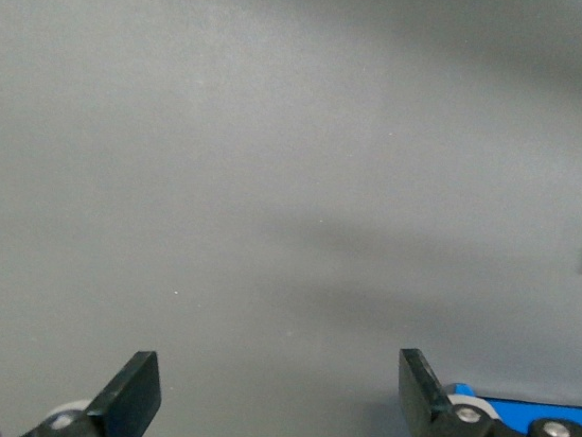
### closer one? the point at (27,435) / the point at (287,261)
the point at (27,435)

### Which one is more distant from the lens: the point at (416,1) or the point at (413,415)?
the point at (416,1)

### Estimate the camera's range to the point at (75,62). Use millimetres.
485 millimetres

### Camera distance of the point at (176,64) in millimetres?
482 millimetres

